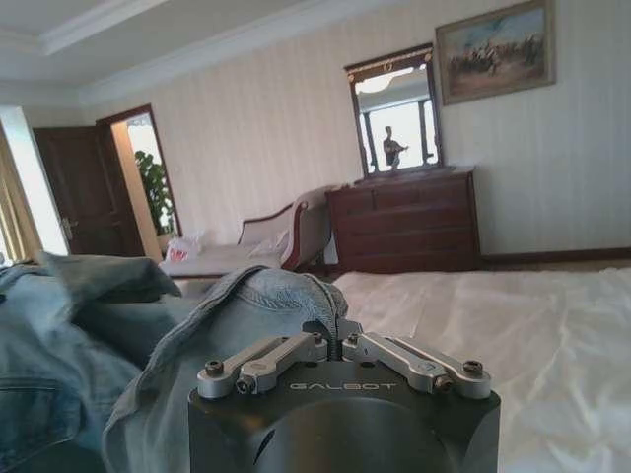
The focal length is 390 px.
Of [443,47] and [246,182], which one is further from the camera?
[246,182]

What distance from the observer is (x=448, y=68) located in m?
3.088

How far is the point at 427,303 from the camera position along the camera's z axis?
1.315 metres

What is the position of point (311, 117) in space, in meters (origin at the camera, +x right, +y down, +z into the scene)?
(0.003, -1.154, 3.658)

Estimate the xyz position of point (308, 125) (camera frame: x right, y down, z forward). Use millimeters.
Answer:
(-25, -1089, 3693)

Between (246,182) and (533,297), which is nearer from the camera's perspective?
(533,297)

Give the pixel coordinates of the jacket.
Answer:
[246,295]

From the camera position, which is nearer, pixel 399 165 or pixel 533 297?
pixel 533 297

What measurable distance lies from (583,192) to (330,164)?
2088 mm

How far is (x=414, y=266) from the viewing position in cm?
311.9

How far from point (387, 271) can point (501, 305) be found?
6.554 feet

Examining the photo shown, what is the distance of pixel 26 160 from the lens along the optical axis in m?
4.190

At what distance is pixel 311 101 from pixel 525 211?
2106 mm

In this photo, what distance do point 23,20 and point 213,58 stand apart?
1.549 m

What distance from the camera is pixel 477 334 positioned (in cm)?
107.4

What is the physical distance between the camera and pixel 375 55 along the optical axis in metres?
3.290

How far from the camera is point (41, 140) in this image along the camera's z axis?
4146 mm

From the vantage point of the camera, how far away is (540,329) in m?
1.057
